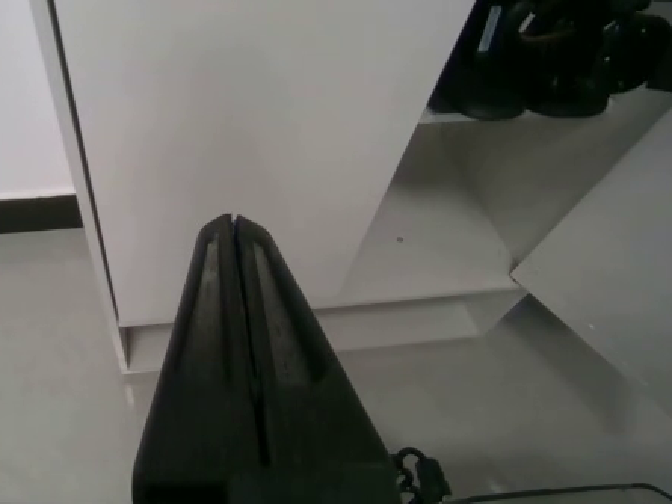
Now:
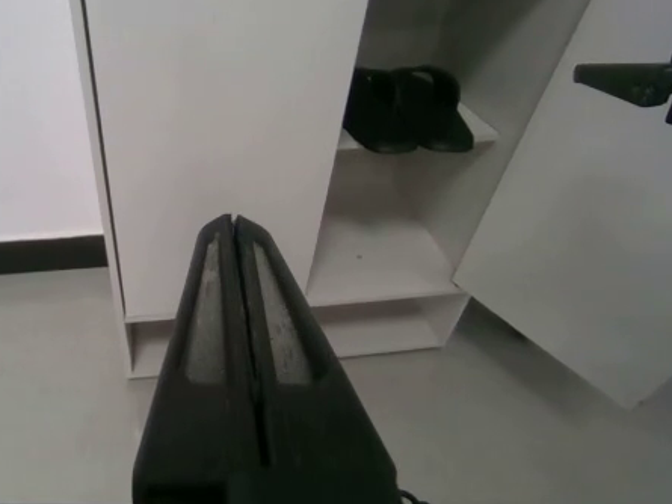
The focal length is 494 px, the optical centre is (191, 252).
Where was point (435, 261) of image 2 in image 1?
[493, 249]
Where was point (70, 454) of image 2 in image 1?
[54, 464]
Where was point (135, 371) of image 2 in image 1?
[130, 367]
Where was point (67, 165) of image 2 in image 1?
[42, 113]
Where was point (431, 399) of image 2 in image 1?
[465, 401]
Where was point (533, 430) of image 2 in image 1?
[579, 442]
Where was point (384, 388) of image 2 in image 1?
[413, 387]
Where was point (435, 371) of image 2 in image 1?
[472, 368]
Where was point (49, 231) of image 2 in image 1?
[25, 190]
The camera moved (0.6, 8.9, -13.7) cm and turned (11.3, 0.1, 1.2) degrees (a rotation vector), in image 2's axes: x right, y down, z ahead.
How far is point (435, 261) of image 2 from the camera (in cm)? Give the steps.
Match in image 1: (493, 249)
Lens distortion: small
With the camera's turn undone = (493, 249) rotated by (-11.3, -0.1, -1.2) degrees = (498, 341)
Parallax in y = 341 - 261 = 80 px
Pixels from centre = 341 - 252 = 89 px
Depth = (focal length * move down - pixels from centre * move ahead) / parallax = (494 * 8.9 - 89 * (-13.7)) / 80 = (4396.6 - (-1219.3)) / 80 = 5615.9 / 80 = 70.2 cm
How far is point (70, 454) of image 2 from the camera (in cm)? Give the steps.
Match in image 1: (54, 464)
Lens distortion: small
With the camera's turn undone = (54, 464) rotated by (-11.3, -0.1, -1.2) degrees = (43, 595)
Parallax in y = 595 - 454 = 141 px
Pixels from centre = 595 - 252 = 343 px
Depth = (focal length * move down - pixels from centre * move ahead) / parallax = (494 * 8.9 - 343 * (-13.7)) / 141 = (4396.6 - (-4699.1)) / 141 = 9095.7 / 141 = 64.5 cm
